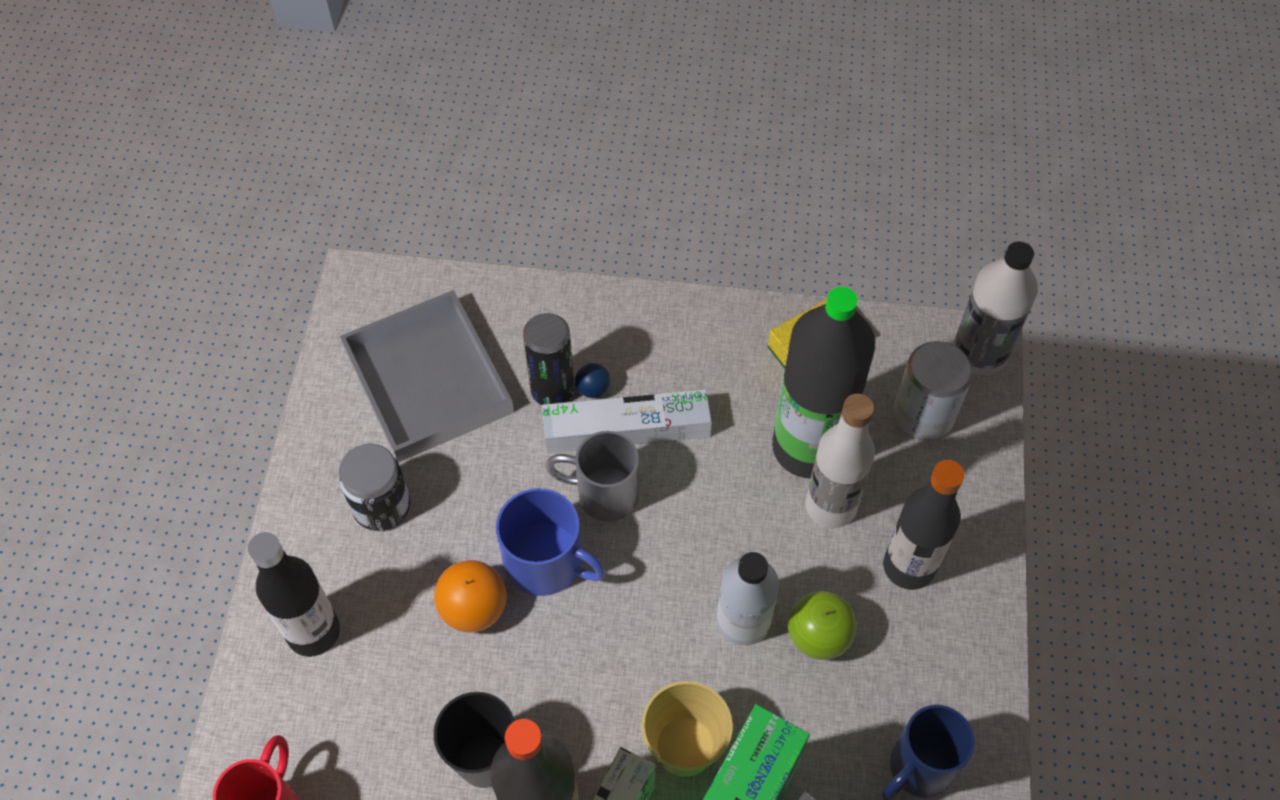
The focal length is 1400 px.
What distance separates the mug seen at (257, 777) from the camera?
4.6 ft
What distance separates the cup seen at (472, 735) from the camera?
4.8 ft
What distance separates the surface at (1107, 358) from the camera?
9.0 ft
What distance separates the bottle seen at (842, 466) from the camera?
4.8 ft
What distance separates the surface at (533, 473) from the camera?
5.4 ft
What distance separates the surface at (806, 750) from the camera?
4.8 ft
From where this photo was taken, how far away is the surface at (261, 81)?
10.2 ft
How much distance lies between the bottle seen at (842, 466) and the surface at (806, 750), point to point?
1.0 ft
